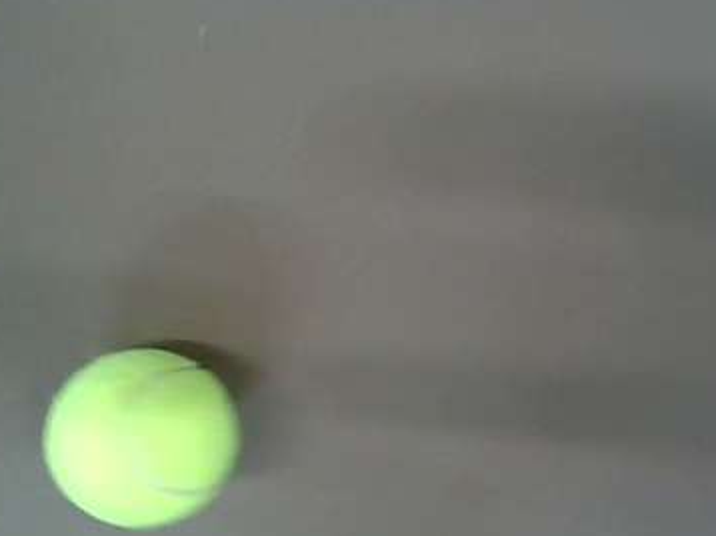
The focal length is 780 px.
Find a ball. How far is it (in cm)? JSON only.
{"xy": [143, 437], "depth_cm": 26.8}
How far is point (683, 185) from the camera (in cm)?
28.0
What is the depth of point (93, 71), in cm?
25.7
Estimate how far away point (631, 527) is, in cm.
36.7
